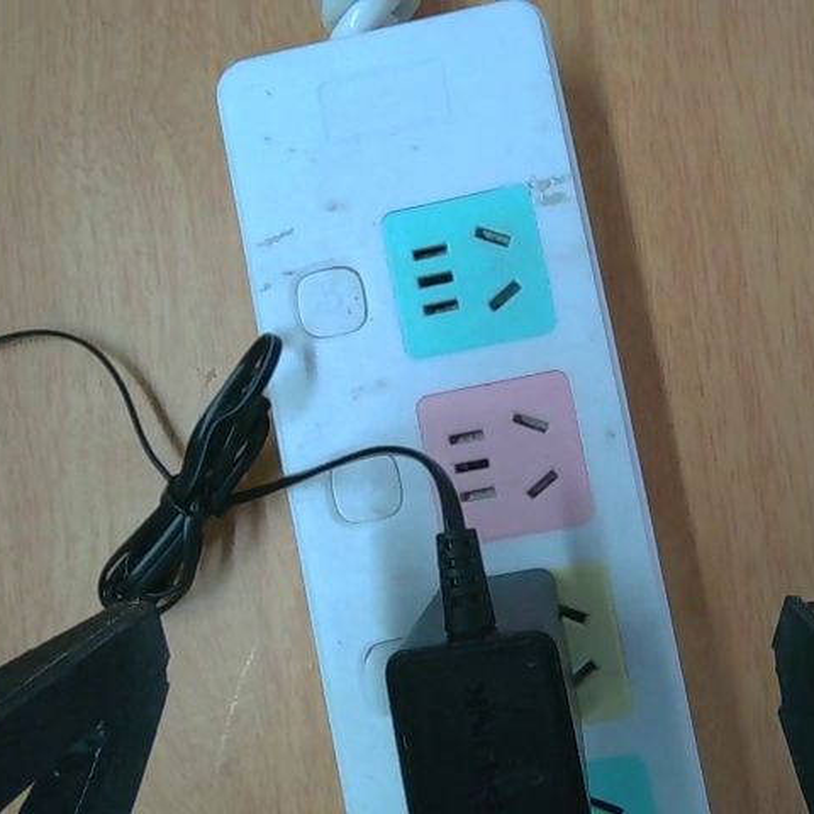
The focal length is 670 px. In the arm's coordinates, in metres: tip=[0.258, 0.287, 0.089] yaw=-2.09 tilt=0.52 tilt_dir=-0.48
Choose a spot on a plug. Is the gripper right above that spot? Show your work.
Plug: at (485, 723)
Where the gripper would land: (467, 636)
Offset right in the image ≈ 0.002 m
Offset up in the image ≈ -0.012 m
Image right, in the arm's axes = (cos(yaw), sin(yaw)) = (cos(-2.09), sin(-2.09)) = (-0.496, -0.868)
Image up, in the arm's axes = (-sin(yaw), cos(yaw)) = (0.868, -0.496)
Move = offset right * image right + offset up * image up = 0.002 * (-0.496, -0.868) + (-0.012) * (0.868, -0.496) = (-0.011, 0.004) m
Goal = tip + move = (0.258, 0.287) + (-0.011, 0.004) = (0.247, 0.291) m
Length of the move = sqrt((-0.011)^2 + 0.004^2) = 0.012 m
Lined up (within 0.02 m)? 0.012 < 0.02, so yes
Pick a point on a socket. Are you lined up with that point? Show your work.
Socket: at (384, 112)
Where the gripper would land: (467, 636)
Offset right in the image ≈ -0.020 m
Offset up in the image ≈ 0.102 m
Image right, in the arm's axes = (cos(yaw), sin(yaw)) = (cos(-2.09), sin(-2.09)) = (-0.496, -0.868)
Image up, in the arm's axes = (-sin(yaw), cos(yaw)) = (0.868, -0.496)
Move = offset right * image right + offset up * image up = -0.020 * (-0.496, -0.868) + 0.102 * (0.868, -0.496) = (0.098, -0.033) m
Goal = tip + move = (0.258, 0.287) + (0.098, -0.033) = (0.356, 0.254) m
Length of the move = sqrt(0.098^2 + (-0.033)^2) = 0.103 m
Lined up (within 0.02 m)? 0.103 >= 0.02, so no
